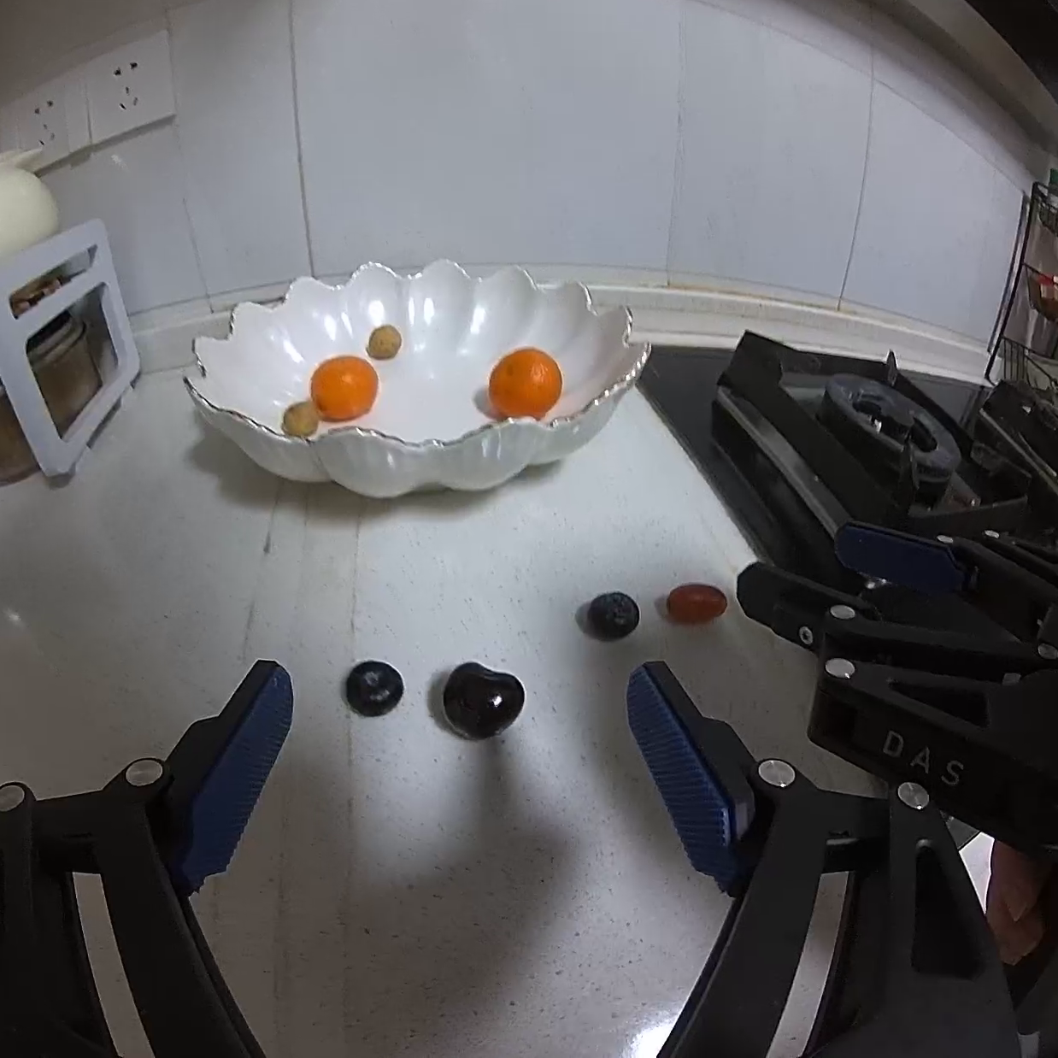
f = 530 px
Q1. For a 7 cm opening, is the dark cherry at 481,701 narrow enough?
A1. Yes.

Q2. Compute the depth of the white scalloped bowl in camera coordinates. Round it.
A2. 41 cm.

